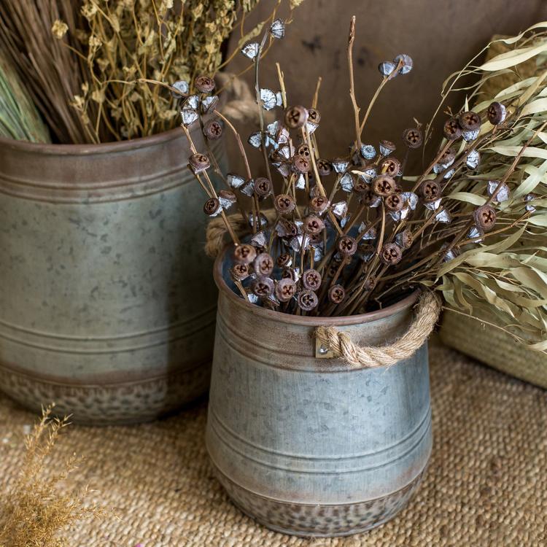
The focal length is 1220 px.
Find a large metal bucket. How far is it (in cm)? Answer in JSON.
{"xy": [313, 419], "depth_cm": 115.7}
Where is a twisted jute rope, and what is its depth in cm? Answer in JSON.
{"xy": [383, 351], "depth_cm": 111.0}
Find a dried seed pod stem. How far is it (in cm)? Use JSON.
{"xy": [352, 82], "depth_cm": 105.3}
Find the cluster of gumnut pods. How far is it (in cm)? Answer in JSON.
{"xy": [325, 214], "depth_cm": 115.4}
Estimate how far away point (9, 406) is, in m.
1.455
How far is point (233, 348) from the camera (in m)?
1.186
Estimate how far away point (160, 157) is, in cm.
125.8
